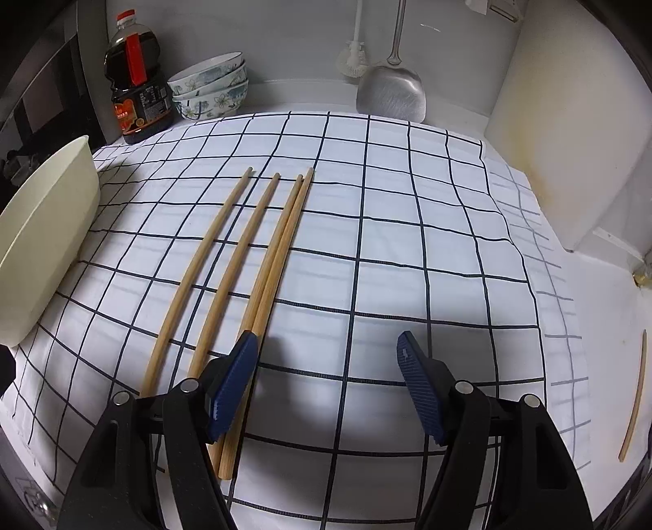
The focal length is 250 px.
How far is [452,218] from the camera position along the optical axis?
189mm

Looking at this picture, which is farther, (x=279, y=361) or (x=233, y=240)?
(x=233, y=240)

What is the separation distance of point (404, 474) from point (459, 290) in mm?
119

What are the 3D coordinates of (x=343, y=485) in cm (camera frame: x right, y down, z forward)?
(0.8, 10.0, 9.0)

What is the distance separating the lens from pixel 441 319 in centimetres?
14.1

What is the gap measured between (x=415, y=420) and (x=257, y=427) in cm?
8.1

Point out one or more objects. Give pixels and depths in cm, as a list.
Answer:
- checked cloth [408,245]: 17.1 cm

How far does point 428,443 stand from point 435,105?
449 millimetres

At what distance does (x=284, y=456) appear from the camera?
0.320ft

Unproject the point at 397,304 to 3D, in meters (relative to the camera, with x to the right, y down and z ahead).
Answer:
(0.042, 0.016, 0.147)

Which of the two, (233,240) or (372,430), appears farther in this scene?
(233,240)

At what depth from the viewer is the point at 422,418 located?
76mm

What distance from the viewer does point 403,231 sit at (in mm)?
178

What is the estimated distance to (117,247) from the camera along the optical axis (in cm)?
16.2

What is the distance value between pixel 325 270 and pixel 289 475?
120mm

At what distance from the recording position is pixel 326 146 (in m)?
0.238

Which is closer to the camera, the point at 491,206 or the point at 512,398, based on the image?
the point at 512,398

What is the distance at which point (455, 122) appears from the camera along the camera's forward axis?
0.329 meters
